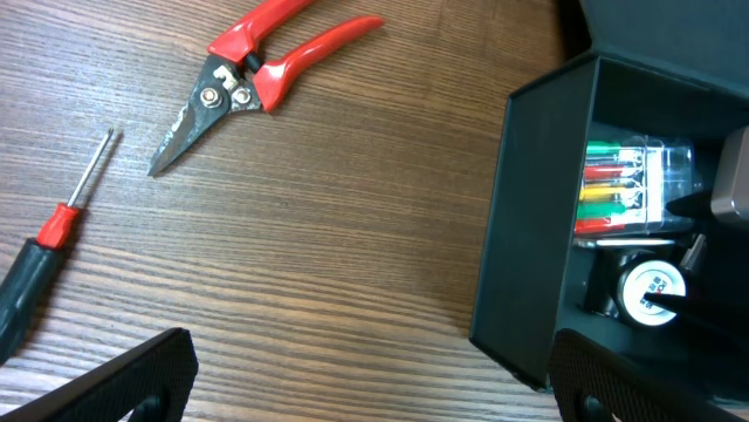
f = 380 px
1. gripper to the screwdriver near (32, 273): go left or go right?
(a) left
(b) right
(a)
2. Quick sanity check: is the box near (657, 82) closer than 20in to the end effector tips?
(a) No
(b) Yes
(b)
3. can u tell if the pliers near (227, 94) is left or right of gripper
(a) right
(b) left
(b)
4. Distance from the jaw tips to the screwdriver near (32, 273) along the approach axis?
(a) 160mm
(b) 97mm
(b)
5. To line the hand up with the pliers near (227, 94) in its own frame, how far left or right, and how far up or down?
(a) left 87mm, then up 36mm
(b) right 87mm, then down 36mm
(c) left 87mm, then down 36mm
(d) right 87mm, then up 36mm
(a)
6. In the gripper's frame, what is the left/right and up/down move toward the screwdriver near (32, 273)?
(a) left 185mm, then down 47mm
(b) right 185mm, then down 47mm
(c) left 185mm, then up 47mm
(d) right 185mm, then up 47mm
(a)
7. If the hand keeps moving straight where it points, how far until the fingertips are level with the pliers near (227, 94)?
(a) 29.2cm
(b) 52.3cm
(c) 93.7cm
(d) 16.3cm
(d)
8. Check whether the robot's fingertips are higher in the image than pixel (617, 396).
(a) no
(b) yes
(b)
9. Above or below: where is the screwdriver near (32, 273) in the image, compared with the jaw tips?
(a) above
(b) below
(a)
